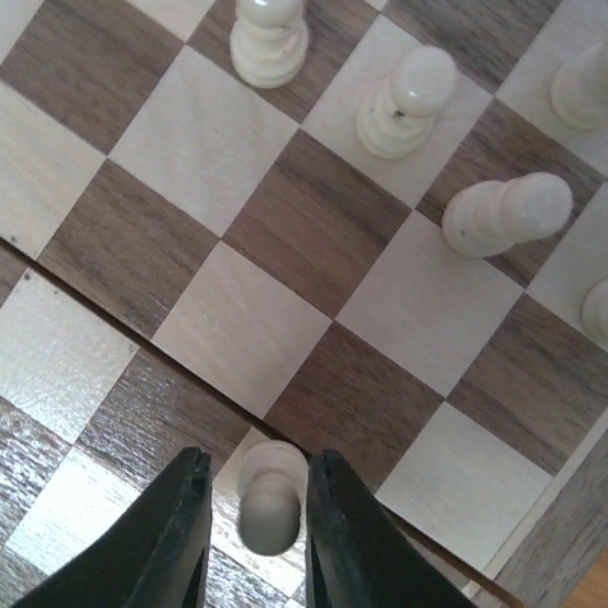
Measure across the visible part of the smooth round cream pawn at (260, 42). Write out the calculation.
Actual size ≈ 1.6 cm
Edges: (230, 42), (307, 42)
Size in pixels = 307 - 230 = 77 px
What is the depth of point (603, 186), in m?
0.11
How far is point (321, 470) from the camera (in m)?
0.08
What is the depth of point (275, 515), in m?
0.08
